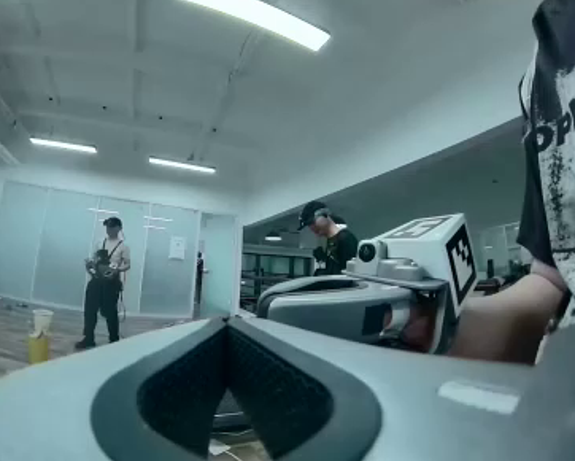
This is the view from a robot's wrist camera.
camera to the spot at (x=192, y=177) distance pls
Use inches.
201.8 inches
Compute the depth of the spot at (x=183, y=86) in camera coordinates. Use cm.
310.2 centimetres
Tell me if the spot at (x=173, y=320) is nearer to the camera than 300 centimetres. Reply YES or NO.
NO
